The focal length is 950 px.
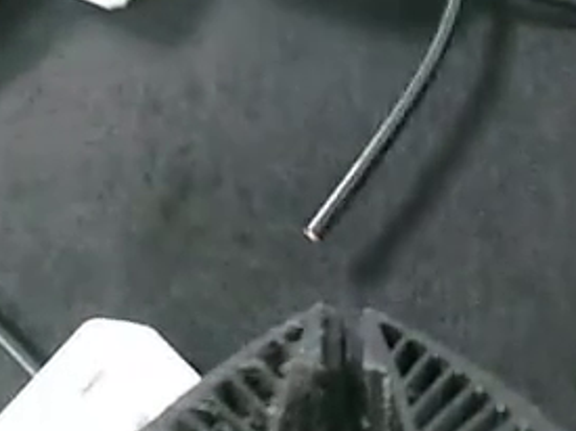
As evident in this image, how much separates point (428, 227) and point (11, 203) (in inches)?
3.52

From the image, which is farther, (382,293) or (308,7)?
(308,7)

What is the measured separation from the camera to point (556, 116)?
0.190 m

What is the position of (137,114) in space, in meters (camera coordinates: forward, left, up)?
(0.213, 0.032, 0.022)

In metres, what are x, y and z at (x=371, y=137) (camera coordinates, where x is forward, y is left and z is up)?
(0.199, -0.017, 0.016)

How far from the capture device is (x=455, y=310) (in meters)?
0.183

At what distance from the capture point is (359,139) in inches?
7.84

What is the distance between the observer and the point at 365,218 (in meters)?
0.193

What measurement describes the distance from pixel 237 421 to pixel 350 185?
0.091 m

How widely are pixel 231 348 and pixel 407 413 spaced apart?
88 mm

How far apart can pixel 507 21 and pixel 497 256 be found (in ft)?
0.171

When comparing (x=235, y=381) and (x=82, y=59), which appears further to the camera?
(x=82, y=59)

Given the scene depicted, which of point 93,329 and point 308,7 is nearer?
point 93,329

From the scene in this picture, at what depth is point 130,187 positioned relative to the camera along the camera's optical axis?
20.8 cm

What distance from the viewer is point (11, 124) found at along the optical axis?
22.0 centimetres

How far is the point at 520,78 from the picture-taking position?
0.195 m

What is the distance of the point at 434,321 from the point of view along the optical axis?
18.4 centimetres

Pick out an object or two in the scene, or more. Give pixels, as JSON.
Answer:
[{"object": "loose black wire", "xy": [401, 107]}]
